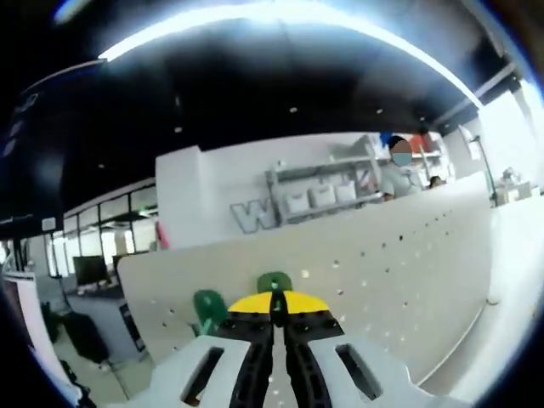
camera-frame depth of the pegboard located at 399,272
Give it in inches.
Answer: 5.5 inches
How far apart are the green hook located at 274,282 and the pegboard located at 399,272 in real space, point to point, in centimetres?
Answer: 12.7 centimetres
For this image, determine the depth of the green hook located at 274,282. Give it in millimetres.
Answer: 116 millimetres
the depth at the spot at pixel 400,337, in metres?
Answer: 0.129 metres
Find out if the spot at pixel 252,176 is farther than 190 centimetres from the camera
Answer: yes
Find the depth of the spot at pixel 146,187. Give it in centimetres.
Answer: 289.5 centimetres
